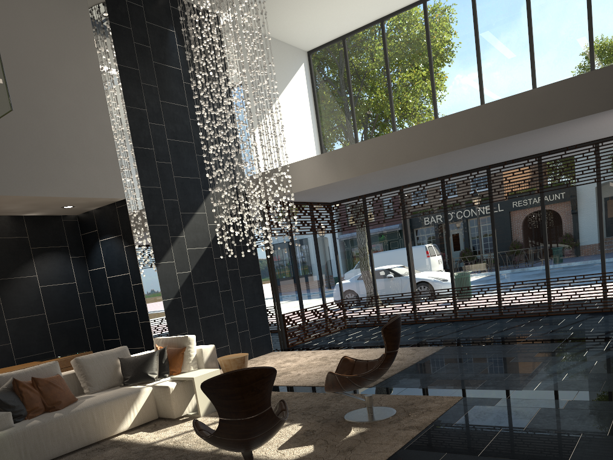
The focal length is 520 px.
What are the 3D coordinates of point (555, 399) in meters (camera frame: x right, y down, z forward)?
(2.20, 1.47, 4.38)

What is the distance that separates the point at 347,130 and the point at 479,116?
424 centimetres

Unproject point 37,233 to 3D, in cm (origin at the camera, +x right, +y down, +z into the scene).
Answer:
(-396, 6, 789)

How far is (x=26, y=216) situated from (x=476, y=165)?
735 cm

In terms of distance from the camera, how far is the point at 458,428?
3985mm

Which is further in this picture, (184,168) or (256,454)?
(184,168)

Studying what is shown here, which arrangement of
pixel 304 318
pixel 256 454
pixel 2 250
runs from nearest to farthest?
pixel 256 454, pixel 2 250, pixel 304 318

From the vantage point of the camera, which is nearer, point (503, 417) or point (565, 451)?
point (565, 451)

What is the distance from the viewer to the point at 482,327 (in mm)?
8982

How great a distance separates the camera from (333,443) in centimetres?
399

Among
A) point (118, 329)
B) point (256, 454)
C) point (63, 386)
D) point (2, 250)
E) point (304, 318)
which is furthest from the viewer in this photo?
point (304, 318)

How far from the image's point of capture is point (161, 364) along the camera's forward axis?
600 centimetres

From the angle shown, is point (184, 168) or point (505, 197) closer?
point (184, 168)

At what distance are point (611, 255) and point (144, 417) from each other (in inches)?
306

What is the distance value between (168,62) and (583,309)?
7928 millimetres

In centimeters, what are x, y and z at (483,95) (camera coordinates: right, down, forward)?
(314, -230, 1004)

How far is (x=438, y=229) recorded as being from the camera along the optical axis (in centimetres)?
1051

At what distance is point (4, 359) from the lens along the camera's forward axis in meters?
7.06

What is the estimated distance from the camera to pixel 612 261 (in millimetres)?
8759

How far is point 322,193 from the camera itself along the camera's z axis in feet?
33.5

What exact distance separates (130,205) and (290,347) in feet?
13.2

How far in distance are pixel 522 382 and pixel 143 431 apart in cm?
397

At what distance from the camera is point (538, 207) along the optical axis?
31.0 feet
